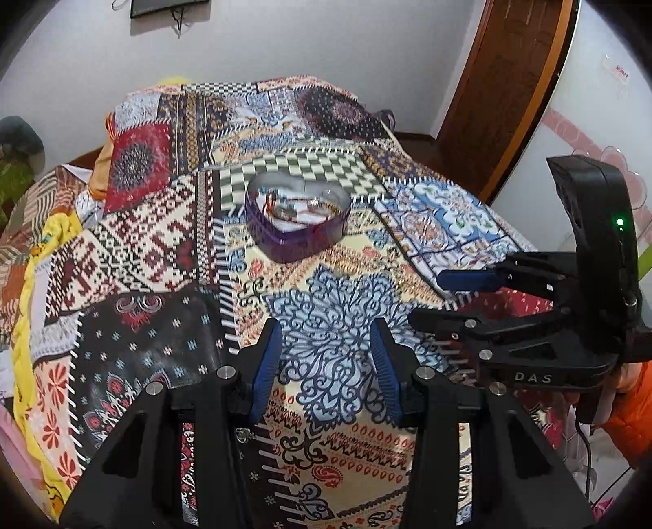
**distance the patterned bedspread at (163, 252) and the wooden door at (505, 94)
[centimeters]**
207 cm

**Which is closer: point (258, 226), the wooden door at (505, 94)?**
point (258, 226)

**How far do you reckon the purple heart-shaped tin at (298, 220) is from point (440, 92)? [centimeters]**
219 cm

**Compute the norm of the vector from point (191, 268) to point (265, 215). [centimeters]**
8 cm

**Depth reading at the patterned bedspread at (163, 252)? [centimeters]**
20 cm

